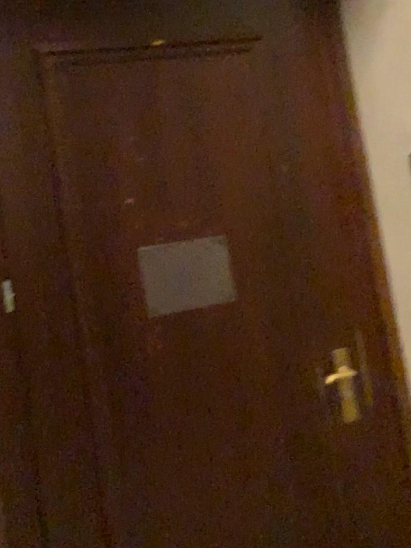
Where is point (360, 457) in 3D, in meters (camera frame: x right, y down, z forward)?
(0.52, 0.61, 3.16)

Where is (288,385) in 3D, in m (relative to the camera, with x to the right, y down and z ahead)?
(0.27, 0.36, 3.04)

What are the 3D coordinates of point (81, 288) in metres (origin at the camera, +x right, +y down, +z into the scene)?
(-0.38, 0.04, 2.77)

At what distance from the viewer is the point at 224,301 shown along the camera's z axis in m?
2.96

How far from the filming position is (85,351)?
2.77 meters

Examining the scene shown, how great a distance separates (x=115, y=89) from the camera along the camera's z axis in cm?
283

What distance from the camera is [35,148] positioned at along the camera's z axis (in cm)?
272

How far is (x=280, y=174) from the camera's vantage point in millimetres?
3043

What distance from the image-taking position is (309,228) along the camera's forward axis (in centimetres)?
309

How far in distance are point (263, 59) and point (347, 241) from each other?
0.69 metres

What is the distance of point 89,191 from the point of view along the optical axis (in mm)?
2789

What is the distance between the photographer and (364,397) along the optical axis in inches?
125

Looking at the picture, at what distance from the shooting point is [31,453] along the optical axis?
107 inches
